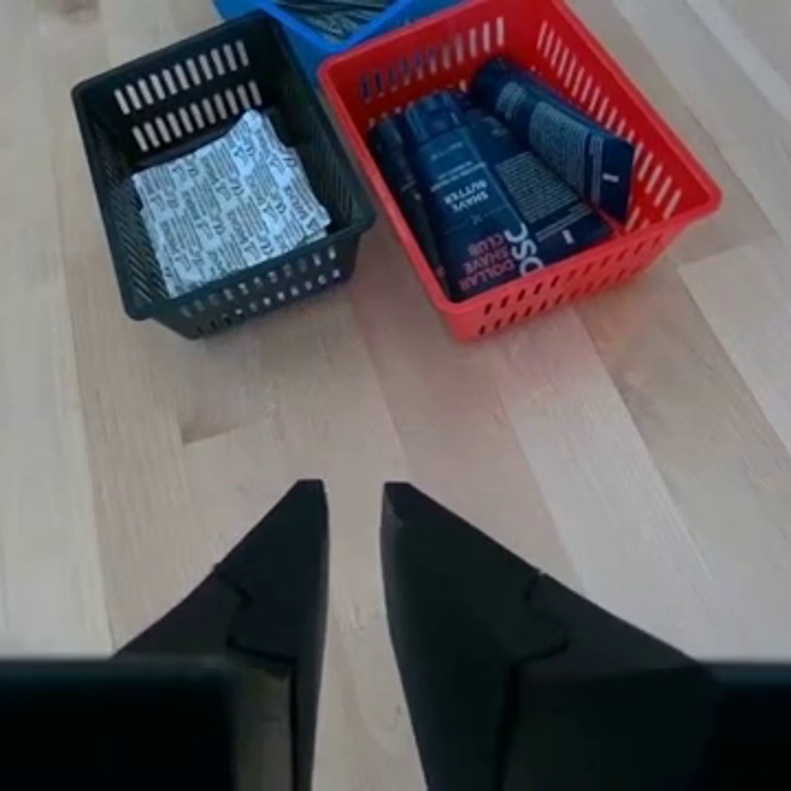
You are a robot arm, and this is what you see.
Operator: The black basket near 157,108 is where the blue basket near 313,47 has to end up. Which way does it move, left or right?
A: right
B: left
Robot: B
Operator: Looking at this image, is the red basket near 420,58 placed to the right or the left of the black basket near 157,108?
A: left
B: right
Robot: B
